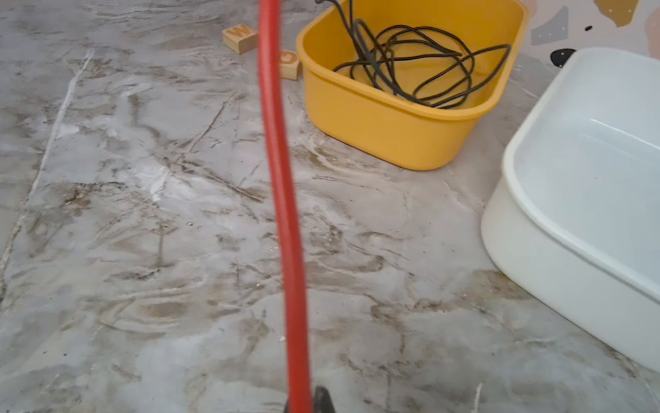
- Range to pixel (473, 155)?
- ~12.5 inches
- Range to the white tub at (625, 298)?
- ~7.2 inches
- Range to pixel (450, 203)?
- ~11.0 inches
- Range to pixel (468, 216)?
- ~10.7 inches
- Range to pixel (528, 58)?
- ~17.1 inches
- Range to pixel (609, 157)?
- ~12.8 inches
